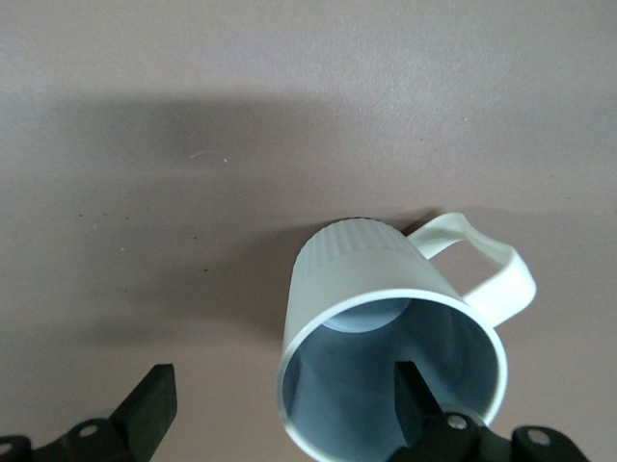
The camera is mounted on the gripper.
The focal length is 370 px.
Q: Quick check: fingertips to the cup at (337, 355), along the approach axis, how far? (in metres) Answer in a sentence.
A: Along the gripper's pointing direction, the cup at (337, 355) lies ahead of the fingertips by 0.044 metres.
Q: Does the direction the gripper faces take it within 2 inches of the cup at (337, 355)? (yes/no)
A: yes
